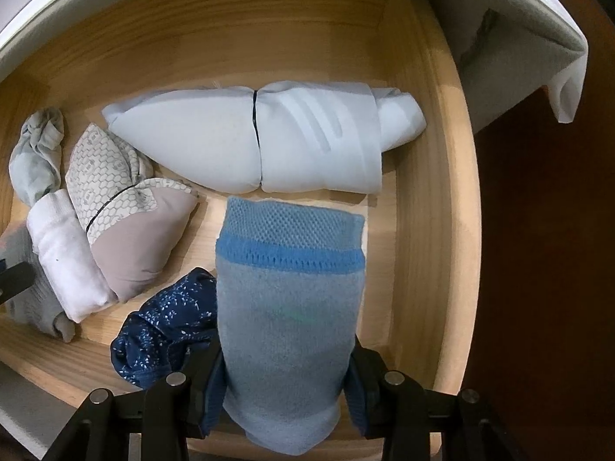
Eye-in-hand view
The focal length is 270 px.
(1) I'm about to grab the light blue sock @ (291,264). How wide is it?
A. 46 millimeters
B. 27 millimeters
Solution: A.
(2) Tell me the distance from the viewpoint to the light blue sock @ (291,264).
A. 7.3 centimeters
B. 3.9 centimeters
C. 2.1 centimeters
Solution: A.
